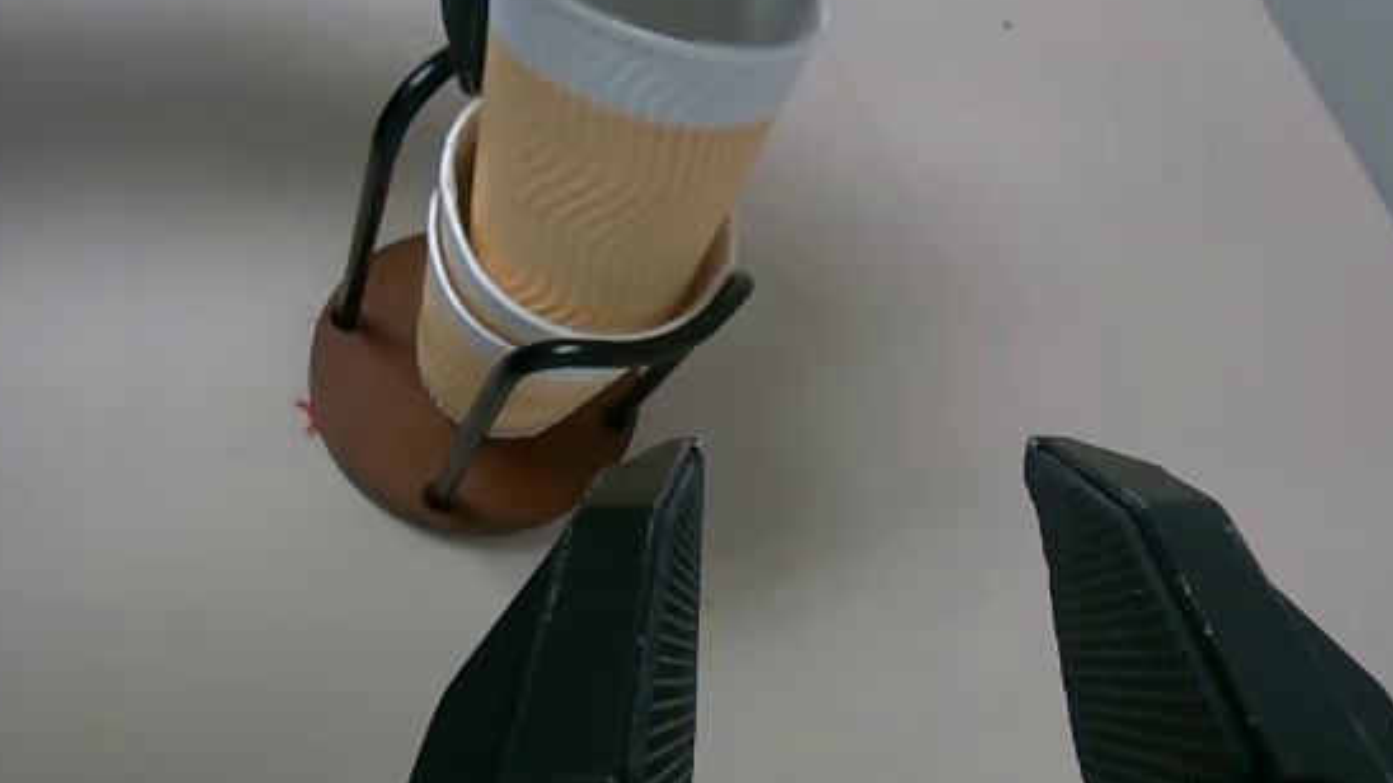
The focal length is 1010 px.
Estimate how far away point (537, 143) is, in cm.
20.6
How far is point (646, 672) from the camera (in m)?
0.065
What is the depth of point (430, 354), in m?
0.292
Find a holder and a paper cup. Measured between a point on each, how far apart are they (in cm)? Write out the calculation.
Holder: at (438, 474), depth ≈ 30.7 cm
Paper cup: at (636, 85), depth ≈ 19.0 cm
Offset in the image plane ≈ 11.6 cm
Depth offset = 30.7 - 19.0 = 11.7 cm
Straight-line distance = √(offset in the image plane² + depth offset²) = √(11.6² + 11.7²) = 16.5 cm
